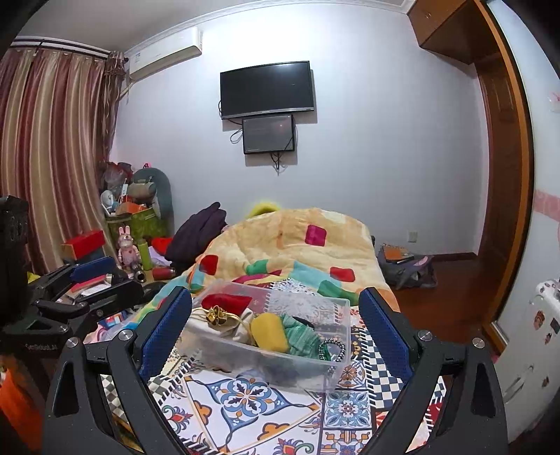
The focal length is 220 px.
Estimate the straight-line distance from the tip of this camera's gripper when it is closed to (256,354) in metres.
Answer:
0.165

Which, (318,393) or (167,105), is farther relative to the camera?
(167,105)

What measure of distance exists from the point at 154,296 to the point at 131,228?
1027mm

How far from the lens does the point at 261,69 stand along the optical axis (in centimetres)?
134.7

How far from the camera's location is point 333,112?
4.726 ft

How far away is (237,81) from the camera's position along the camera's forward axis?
140.8 cm

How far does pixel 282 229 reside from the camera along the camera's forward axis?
92.1cm

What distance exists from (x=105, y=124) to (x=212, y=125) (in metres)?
1.240

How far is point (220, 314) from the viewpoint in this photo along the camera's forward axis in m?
0.269

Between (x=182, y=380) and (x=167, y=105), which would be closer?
(x=182, y=380)

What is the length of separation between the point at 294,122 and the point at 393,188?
0.946 metres

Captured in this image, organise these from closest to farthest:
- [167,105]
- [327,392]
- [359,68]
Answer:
[327,392] < [359,68] < [167,105]

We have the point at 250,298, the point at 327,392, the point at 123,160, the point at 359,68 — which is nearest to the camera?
the point at 327,392

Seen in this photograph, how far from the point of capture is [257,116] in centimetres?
149.6

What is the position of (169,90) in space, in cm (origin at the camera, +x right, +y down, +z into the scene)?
(-100.5, -136.4, 156.5)

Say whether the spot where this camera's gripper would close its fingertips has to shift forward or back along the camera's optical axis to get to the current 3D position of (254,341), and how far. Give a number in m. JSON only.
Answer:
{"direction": "forward", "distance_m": 0.145}

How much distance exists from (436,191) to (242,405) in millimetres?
1997

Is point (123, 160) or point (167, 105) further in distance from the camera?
point (123, 160)

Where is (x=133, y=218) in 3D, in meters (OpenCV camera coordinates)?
(-1.130, -0.117, 1.473)

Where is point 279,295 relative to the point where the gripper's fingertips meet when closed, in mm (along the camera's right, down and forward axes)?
(10, 103, 338)

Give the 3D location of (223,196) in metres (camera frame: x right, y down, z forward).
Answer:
(-0.433, -0.316, 1.817)

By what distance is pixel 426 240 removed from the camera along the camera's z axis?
1.622m

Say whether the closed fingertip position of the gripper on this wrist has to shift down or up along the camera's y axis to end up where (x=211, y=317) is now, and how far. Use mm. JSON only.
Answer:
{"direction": "down", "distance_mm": 80}

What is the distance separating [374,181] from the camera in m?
1.560

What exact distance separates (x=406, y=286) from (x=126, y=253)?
189.2 centimetres

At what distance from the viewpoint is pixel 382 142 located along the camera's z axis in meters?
1.444

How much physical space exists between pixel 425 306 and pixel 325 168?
1.262m
